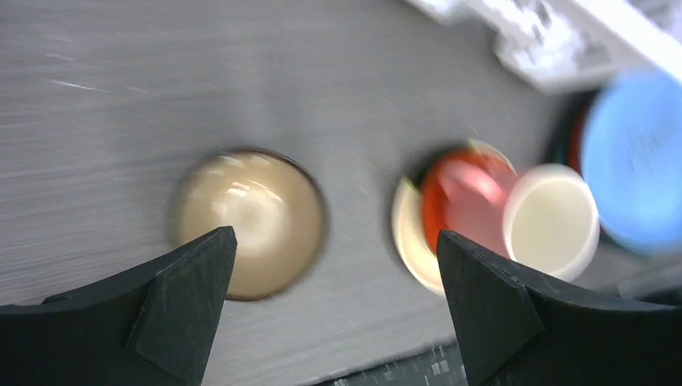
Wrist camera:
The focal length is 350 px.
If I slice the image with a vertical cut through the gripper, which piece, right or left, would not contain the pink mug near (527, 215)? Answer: left
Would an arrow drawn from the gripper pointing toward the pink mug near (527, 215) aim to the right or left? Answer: right
